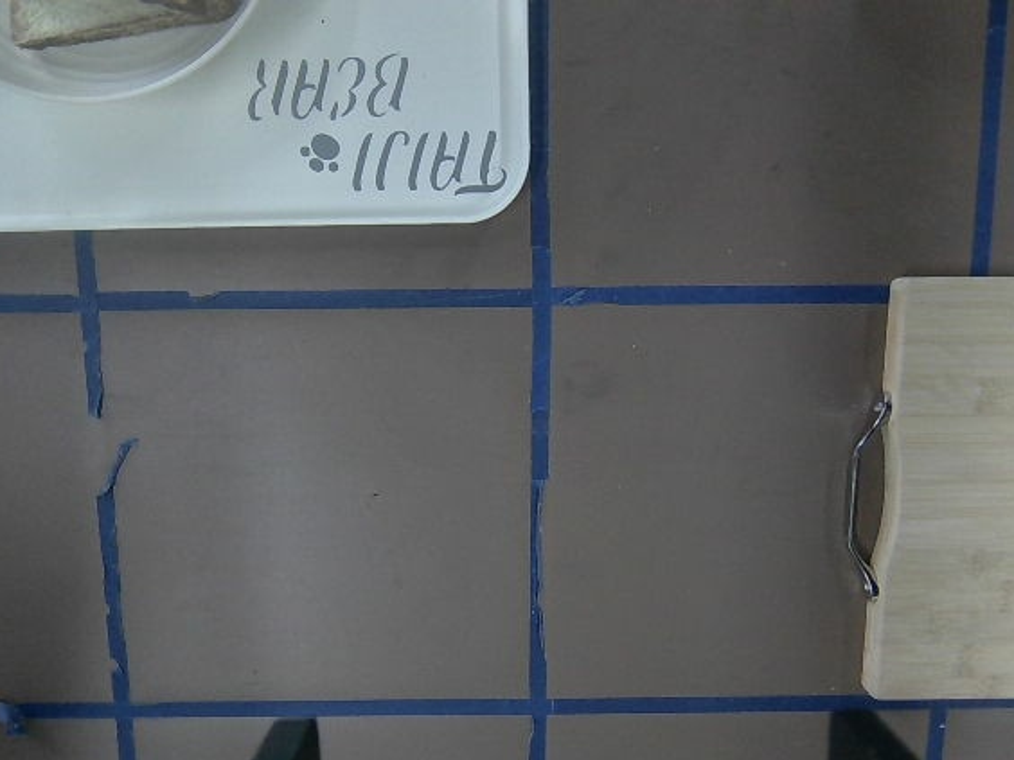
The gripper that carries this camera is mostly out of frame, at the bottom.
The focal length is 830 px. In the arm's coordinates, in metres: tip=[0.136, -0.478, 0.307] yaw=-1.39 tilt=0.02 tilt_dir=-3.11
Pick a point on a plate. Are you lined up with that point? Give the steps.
Plate: at (137, 63)
Spot straight below the gripper: (531, 474)
Offset right in the picture ~ -0.202 m
Offset up in the picture ~ 0.220 m
Picture right, in the arm's axes = (cos(yaw), sin(yaw)) = (cos(-1.39), sin(-1.39)) = (0.180, -0.984)
Picture up, in the arm's axes = (-sin(yaw), cos(yaw)) = (0.984, 0.180)
Move = offset right * picture right + offset up * picture up = -0.202 * (0.180, -0.984) + 0.220 * (0.984, 0.180) = (0.180, 0.238) m
New position = tip + move = (0.136, -0.478) + (0.180, 0.238) = (0.316, -0.240) m
Length of the move = sqrt(0.180**2 + 0.238**2) = 0.298 m
Lined up (within 0.02 m)? 0.298 >= 0.02, so no
